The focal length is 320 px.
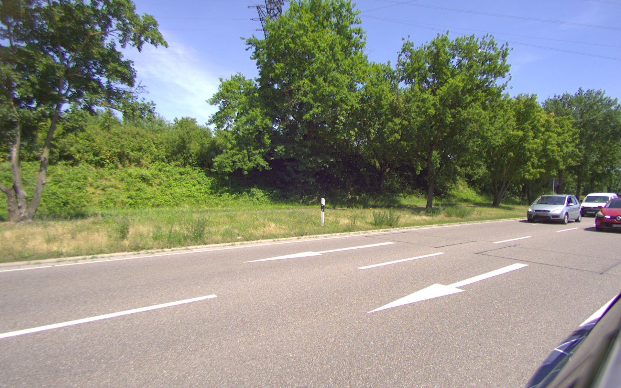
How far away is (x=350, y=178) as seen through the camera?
1161 inches

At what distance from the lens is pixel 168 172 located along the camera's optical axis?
20.2m

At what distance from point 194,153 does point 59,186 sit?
8592mm

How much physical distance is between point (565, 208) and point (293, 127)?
55.6 feet

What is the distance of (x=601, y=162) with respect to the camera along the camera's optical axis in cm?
4484

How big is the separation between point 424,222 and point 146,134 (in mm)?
18257

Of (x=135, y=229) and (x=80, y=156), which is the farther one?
(x=80, y=156)

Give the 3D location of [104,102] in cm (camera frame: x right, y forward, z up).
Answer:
(-588, 934, 245)

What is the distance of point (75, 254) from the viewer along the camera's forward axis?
7127 millimetres

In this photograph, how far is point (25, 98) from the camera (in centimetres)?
910

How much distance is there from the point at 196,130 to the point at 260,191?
7.28m

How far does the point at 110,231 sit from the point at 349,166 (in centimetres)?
2640

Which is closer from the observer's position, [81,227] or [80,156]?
[81,227]

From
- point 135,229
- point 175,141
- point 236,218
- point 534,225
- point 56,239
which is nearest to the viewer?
point 56,239

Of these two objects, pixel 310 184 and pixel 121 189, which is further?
pixel 310 184

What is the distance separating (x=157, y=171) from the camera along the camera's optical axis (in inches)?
791

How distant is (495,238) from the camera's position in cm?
1061

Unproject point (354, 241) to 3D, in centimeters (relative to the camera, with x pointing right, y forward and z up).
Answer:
(148, 978, -151)

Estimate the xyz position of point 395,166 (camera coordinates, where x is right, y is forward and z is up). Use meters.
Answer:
(9.39, 33.69, 2.46)

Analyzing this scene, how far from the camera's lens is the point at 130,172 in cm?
1842

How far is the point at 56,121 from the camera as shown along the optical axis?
9491 mm

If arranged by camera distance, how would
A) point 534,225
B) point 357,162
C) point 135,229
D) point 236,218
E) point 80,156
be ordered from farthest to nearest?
point 357,162 → point 80,156 → point 534,225 → point 236,218 → point 135,229

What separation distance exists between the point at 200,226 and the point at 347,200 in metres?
17.6
